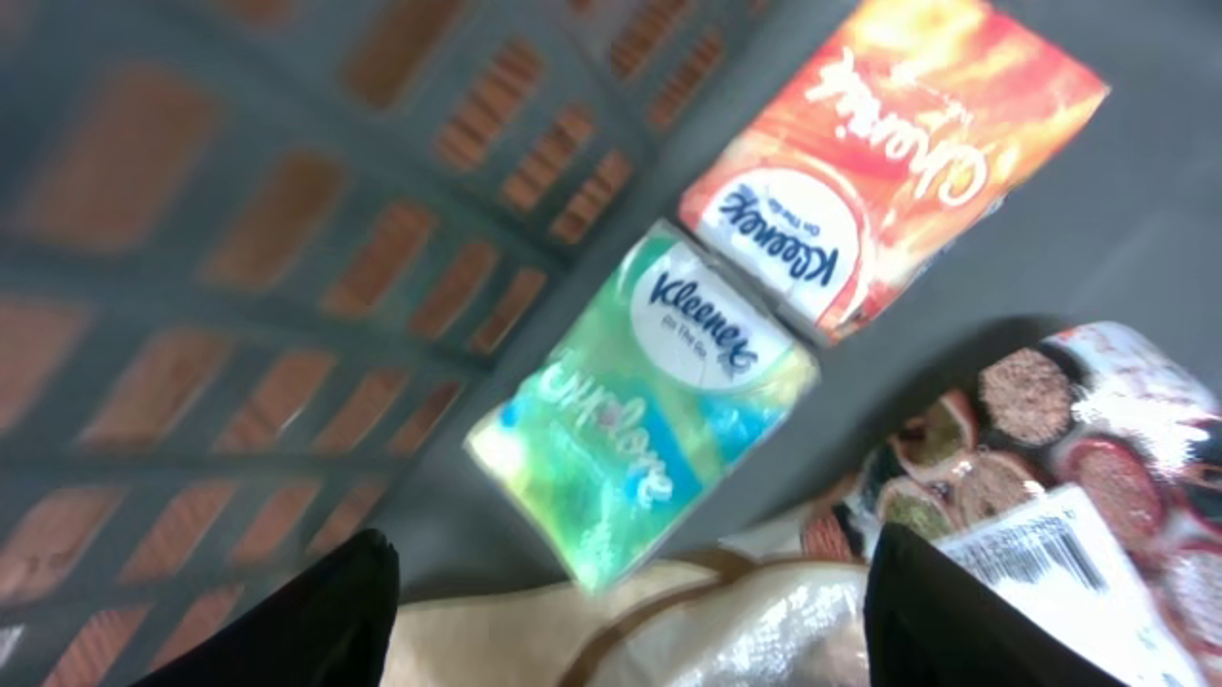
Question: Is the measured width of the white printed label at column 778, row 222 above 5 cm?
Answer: No.

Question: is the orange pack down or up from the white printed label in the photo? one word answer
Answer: up

